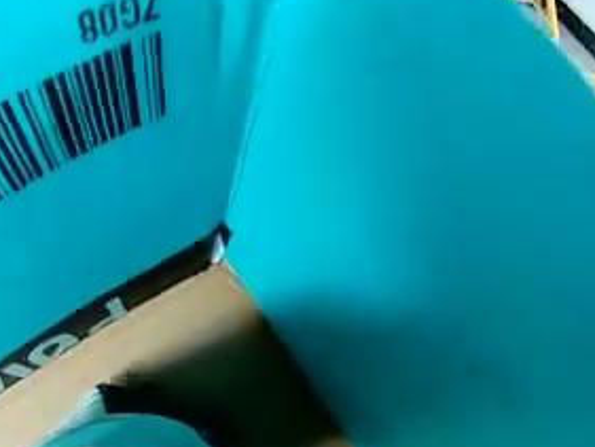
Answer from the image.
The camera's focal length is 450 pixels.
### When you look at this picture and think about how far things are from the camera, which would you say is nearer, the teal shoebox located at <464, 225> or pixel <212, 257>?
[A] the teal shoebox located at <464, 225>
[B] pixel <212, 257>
A

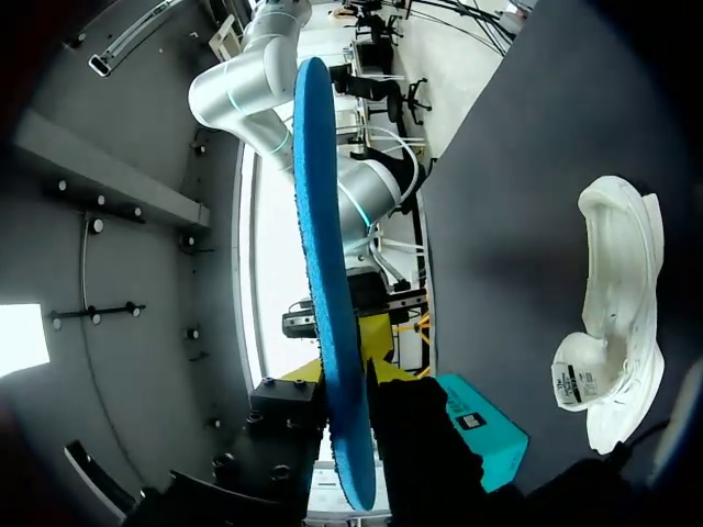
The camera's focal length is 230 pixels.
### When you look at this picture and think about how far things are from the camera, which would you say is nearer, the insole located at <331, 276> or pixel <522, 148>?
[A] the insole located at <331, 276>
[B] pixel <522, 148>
A

